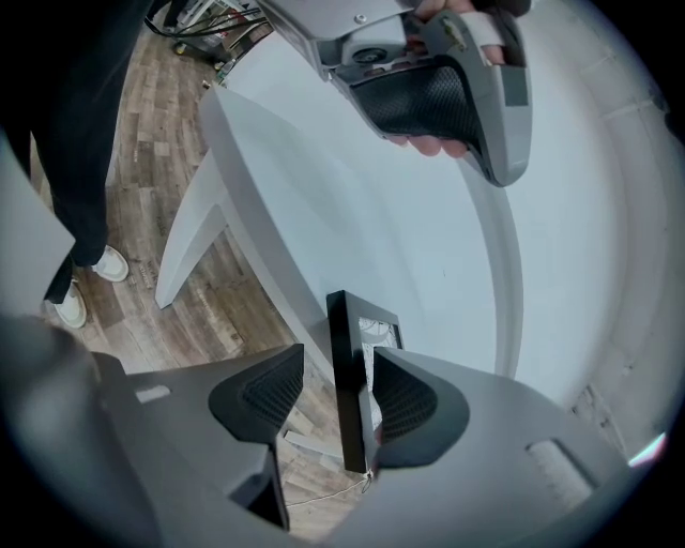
deeper object, the spot at pixel <212, 308> vs the spot at pixel <434, 293>: The spot at pixel <434, 293>
deeper object, the spot at pixel <407, 204> vs the spot at pixel <223, 309>: The spot at pixel <407, 204>
deeper object, the spot at pixel <423, 308> vs the spot at pixel <397, 157>: The spot at pixel <423, 308>
